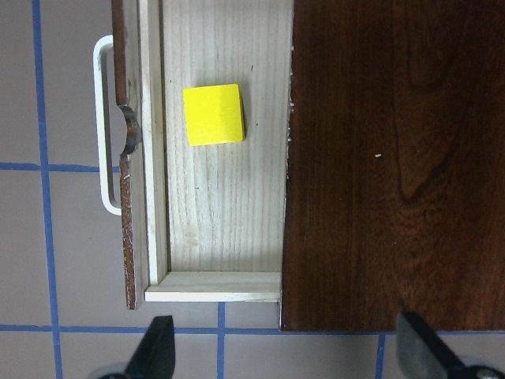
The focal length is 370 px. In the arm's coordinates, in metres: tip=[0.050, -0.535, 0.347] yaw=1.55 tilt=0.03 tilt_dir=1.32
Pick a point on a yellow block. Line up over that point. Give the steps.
Yellow block: at (213, 108)
Spot straight below the gripper: (261, 219)
Offset right in the image ≈ -0.042 m
Offset up in the image ≈ 0.111 m
Image right, in the arm's axes = (cos(yaw), sin(yaw)) = (cos(1.55), sin(1.55)) = (0.021, 1.000)
Image up, in the arm's axes = (-sin(yaw), cos(yaw)) = (-1.000, 0.021)
Move = offset right × image right + offset up × image up = -0.042 × (0.021, 1.000) + 0.111 × (-1.000, 0.021) = (-0.112, -0.040) m
New position = tip + move = (0.050, -0.535) + (-0.112, -0.040) = (-0.062, -0.575) m
Distance to move = √((-0.112)² + (-0.040)²) = 0.119 m
Lined up to begin with (within 0.02 m)? 0.119 ≥ 0.02, so no
